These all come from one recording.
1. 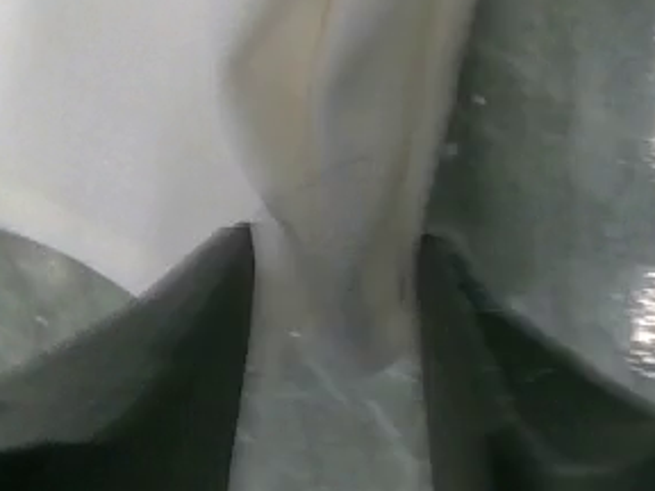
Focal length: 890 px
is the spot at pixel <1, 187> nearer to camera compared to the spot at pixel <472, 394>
no
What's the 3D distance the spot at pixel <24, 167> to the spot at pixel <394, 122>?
approximately 78 millimetres
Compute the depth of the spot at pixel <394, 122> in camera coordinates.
approximately 163 millimetres
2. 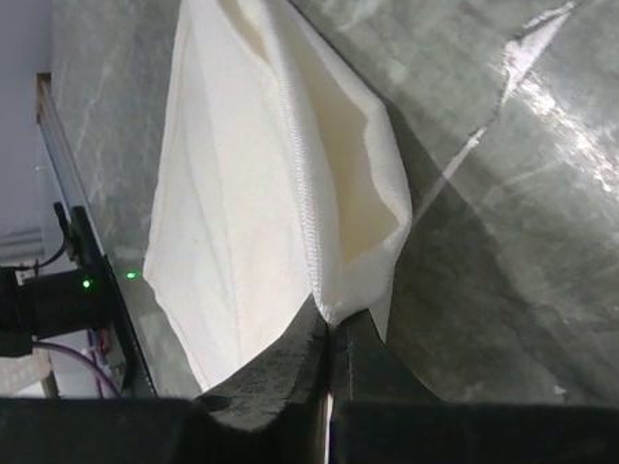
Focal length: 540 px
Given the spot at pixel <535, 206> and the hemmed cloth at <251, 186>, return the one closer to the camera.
the spot at pixel <535, 206>
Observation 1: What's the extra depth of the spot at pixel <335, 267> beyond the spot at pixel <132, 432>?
approximately 89 millimetres
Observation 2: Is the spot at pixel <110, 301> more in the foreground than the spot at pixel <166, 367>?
no
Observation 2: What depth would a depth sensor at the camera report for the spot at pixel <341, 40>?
approximately 197 millimetres
